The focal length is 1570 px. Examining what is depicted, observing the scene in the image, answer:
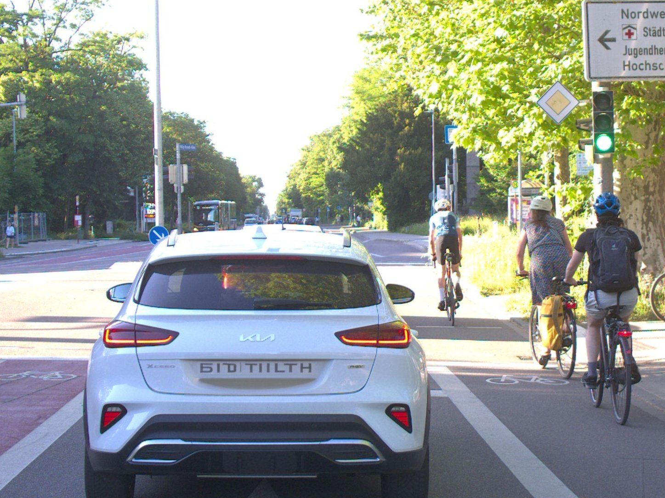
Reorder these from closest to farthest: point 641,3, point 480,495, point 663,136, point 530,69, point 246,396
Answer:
point 246,396
point 480,495
point 641,3
point 530,69
point 663,136

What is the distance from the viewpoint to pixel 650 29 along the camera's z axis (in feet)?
66.7

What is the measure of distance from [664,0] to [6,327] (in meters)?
10.4

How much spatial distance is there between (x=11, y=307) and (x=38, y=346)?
7973 millimetres

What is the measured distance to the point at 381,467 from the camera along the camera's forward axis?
7628mm

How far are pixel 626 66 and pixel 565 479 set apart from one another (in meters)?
11.6

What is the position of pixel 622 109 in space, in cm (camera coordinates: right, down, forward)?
(419, -200, 2272)

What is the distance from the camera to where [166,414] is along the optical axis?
7536 mm

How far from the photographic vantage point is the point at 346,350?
7.59m

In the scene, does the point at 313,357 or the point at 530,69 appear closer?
the point at 313,357

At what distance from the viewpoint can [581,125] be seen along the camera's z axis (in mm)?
22318

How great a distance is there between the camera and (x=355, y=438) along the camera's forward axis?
7.46 m

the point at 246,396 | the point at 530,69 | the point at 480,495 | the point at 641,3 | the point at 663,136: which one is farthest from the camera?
the point at 663,136

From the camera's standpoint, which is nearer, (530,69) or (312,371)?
(312,371)

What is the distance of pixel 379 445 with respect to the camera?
7.62m

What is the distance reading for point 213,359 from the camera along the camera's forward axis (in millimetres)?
7547

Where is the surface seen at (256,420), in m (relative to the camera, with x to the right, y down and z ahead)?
(-0.36, 0.81, 7.49)

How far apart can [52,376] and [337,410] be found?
8.60m

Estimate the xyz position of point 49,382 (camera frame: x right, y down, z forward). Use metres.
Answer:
(-2.67, 1.25, 14.88)

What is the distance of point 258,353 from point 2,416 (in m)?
5.42

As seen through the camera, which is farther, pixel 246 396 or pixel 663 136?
pixel 663 136

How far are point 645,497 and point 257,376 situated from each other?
106 inches

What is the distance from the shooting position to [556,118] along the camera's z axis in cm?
2107
